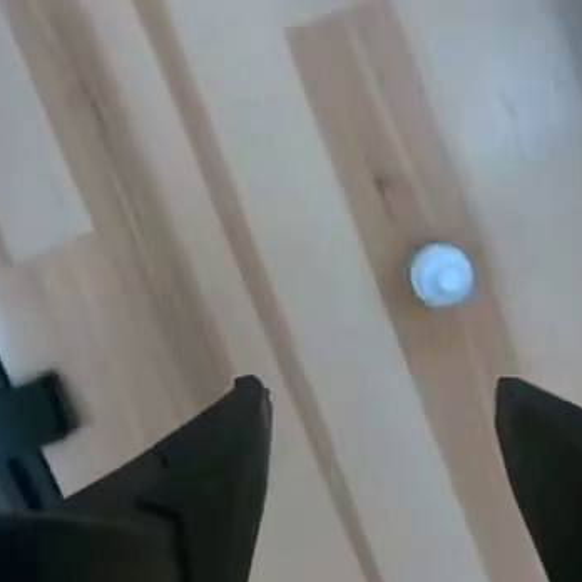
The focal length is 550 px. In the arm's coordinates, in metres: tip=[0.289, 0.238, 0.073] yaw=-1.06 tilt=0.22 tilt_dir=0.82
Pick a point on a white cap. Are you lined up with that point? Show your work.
White cap: at (440, 270)
Going straight down, the gripper lands at: (378, 319)
Gap right in the picture ≈ 0.016 m
Gap up in the picture ≈ 0.022 m
Picture right, in the arm's axes = (cos(yaw), sin(yaw)) = (cos(-1.06), sin(-1.06)) = (0.489, -0.872)
Picture up, in the arm's axes = (-sin(yaw), cos(yaw)) = (0.872, 0.489)
Move = gap right × picture right + gap up × picture up = 0.016 × (0.489, -0.872) + 0.022 × (0.872, 0.489) = (0.027, -0.003) m
New position = tip + move = (0.289, 0.238) + (0.027, -0.003) = (0.316, 0.235) m
Length of the move = √(0.027² + (-0.003)²) = 0.027 m
Lined up (within 0.02 m)? 0.027 ≥ 0.02, so no
